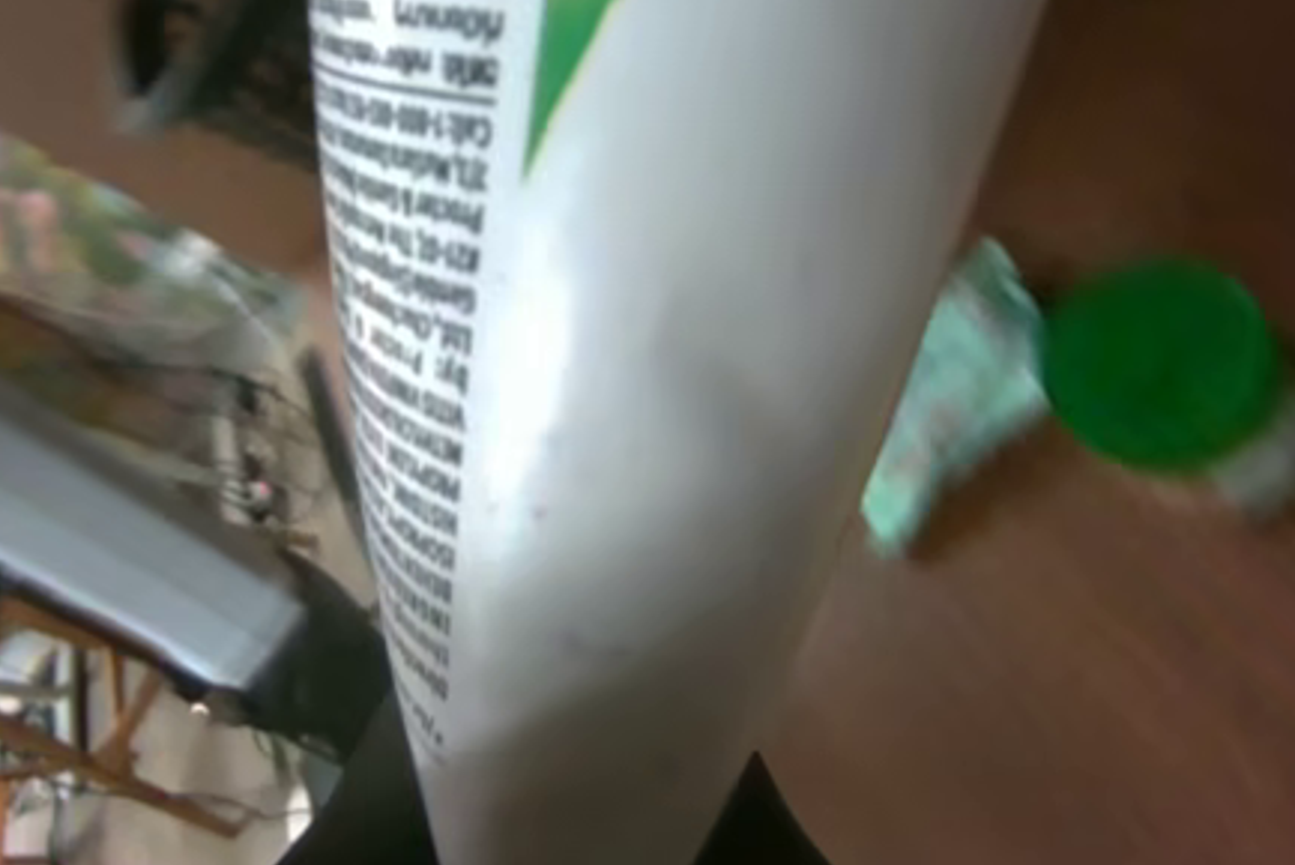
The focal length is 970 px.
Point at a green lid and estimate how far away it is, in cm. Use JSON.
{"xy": [1161, 363], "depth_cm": 30.0}
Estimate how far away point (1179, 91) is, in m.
0.415
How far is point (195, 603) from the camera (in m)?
0.427
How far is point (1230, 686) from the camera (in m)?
0.323
